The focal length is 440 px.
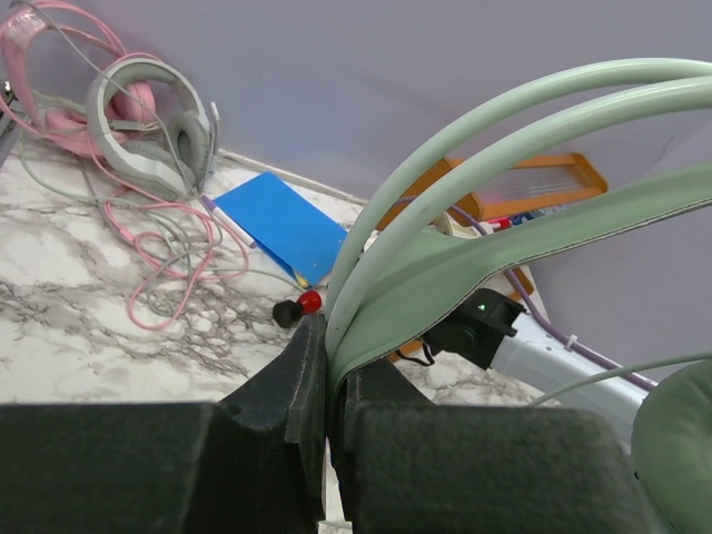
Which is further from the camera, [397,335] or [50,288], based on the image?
[50,288]

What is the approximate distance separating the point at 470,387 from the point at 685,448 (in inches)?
26.11

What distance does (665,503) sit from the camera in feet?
0.54

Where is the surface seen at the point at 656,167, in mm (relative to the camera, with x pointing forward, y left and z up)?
(946, -652, 230)

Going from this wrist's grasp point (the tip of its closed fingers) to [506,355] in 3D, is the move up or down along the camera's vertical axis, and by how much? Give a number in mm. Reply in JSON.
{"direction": "down", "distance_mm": 68}

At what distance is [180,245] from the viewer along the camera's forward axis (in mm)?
668

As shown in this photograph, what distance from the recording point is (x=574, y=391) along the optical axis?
17.00 inches

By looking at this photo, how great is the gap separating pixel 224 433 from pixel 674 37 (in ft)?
3.08

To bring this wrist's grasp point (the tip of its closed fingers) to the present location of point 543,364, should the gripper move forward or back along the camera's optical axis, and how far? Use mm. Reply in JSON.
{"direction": "forward", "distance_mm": 291}

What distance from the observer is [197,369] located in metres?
0.58

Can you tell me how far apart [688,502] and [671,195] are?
133 millimetres

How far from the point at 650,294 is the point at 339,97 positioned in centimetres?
74.6

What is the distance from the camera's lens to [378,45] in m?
0.68

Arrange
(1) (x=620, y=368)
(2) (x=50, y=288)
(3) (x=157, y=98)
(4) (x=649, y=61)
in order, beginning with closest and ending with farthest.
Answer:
(4) (x=649, y=61)
(1) (x=620, y=368)
(2) (x=50, y=288)
(3) (x=157, y=98)

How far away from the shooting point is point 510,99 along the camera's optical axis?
0.10m

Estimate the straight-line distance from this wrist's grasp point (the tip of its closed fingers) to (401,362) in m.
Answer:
0.63

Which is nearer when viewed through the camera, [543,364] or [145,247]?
[543,364]

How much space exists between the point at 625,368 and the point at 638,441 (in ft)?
0.93

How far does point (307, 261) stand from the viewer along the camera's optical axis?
2.470 ft

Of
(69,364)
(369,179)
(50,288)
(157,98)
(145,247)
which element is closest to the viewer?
(69,364)

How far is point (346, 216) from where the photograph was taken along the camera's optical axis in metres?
0.91

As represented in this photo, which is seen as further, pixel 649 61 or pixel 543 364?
pixel 543 364

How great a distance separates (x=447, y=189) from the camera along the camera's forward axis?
9.2 cm

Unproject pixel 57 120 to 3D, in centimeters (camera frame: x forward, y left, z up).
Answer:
(60.8, 42.7, 21.4)

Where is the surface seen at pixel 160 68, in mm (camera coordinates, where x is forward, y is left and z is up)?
(652, 301, 308)

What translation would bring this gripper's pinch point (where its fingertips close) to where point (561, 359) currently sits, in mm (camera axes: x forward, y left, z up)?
(283, -208, -68)

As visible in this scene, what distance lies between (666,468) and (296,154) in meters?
0.79
